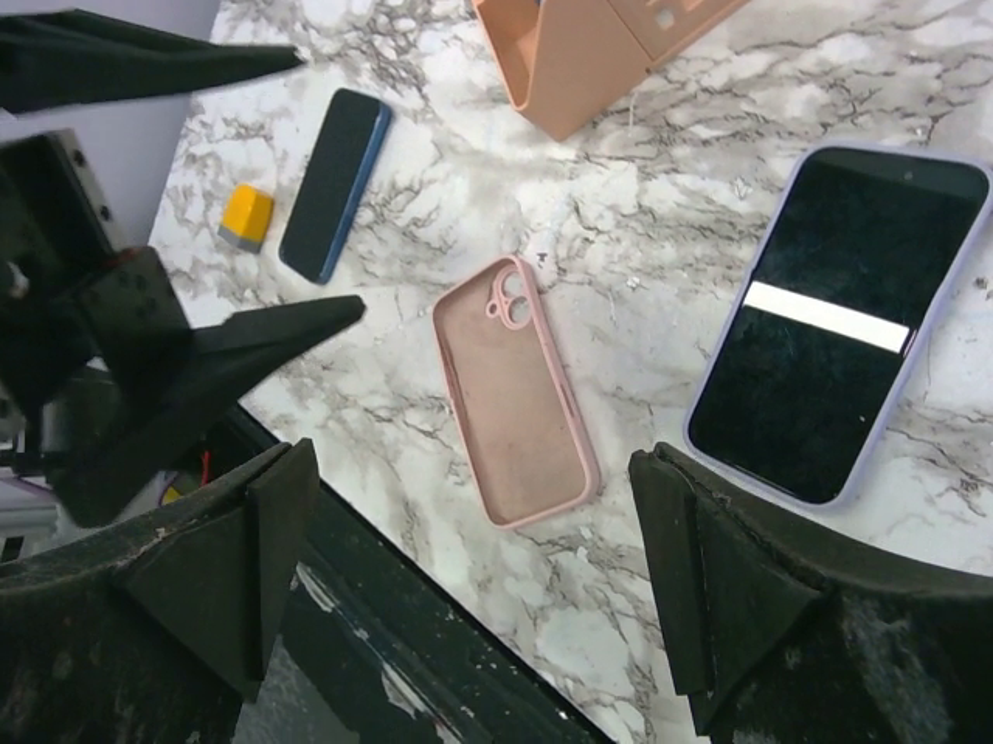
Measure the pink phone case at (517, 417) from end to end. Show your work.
True span ≈ 15.4 cm
Edge pixels: (471, 278), (550, 514)
Apparent span = √((550 − 471)² + (514 − 278)²) = 249 px
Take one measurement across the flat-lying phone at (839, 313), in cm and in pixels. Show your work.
True span ≈ 7.4 cm
Edge pixels: (749, 270), (917, 351)
Apparent span = √((917 − 749)² + (351 − 270)²) = 187 px
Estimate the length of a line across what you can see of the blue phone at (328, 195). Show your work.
True span ≈ 14.5 cm
Edge pixels: (299, 273), (366, 97)
Apparent span = √((366 − 299)² + (273 − 97)²) = 188 px
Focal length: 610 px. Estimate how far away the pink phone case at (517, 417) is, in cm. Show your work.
Distance = focal length × true span ÷ apparent span = 610 × 15.4 ÷ 249 = 37.7 cm
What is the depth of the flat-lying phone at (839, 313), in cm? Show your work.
Distance = focal length × true span ÷ apparent span = 610 × 7.4 ÷ 187 = 24.1 cm
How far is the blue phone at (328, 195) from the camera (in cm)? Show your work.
Distance = focal length × true span ÷ apparent span = 610 × 14.5 ÷ 188 = 47.0 cm
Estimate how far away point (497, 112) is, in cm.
39.0
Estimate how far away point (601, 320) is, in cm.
33.1
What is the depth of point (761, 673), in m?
0.08
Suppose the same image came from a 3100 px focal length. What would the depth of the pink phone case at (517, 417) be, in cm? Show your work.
Distance = focal length × true span ÷ apparent span = 3100 × 15.4 ÷ 249 = 191.7 cm
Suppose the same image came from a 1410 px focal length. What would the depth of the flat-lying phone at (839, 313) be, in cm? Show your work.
Distance = focal length × true span ÷ apparent span = 1410 × 7.4 ÷ 187 = 55.8 cm
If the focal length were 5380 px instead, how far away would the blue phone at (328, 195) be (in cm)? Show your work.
Distance = focal length × true span ÷ apparent span = 5380 × 14.5 ÷ 188 = 414.9 cm
